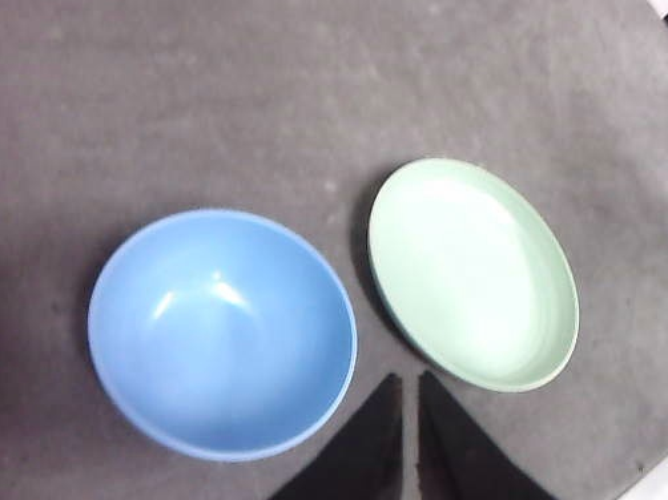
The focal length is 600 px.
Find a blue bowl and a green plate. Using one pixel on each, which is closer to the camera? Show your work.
Blue bowl: pixel (222, 338), depth ≈ 36.2 cm
Green plate: pixel (471, 270), depth ≈ 49.5 cm
Compare the depths: 36.2 < 49.5
Closer to the camera: blue bowl
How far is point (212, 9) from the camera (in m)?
0.489
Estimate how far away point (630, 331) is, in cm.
57.6
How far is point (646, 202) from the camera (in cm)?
70.7
